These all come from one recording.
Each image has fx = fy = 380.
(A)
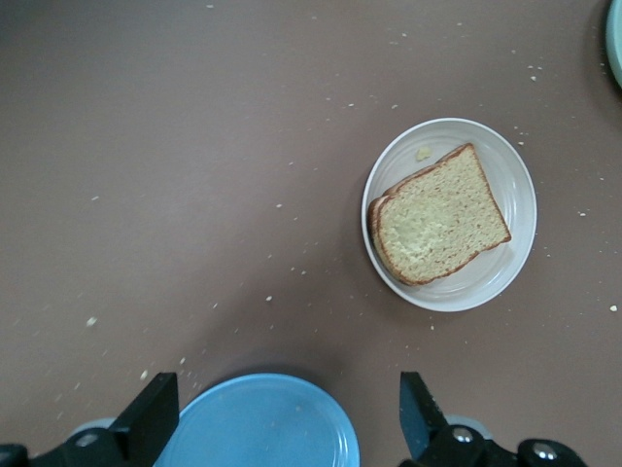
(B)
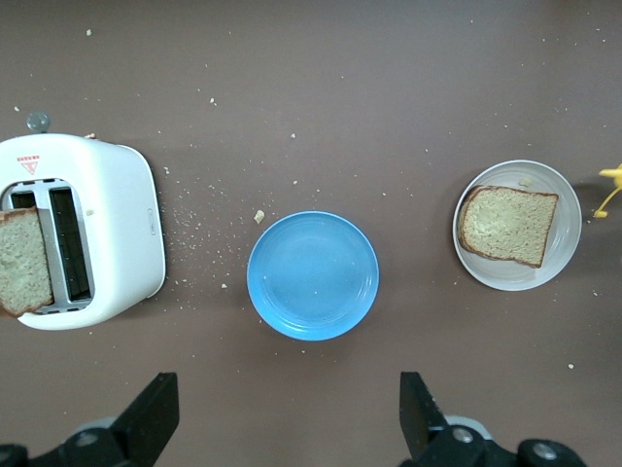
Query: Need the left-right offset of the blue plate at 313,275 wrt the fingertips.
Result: Right: 0.3 inches
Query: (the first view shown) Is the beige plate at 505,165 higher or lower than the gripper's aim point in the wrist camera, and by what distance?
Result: Up: 4.6 inches
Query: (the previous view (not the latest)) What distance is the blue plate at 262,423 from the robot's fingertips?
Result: 9.6 inches
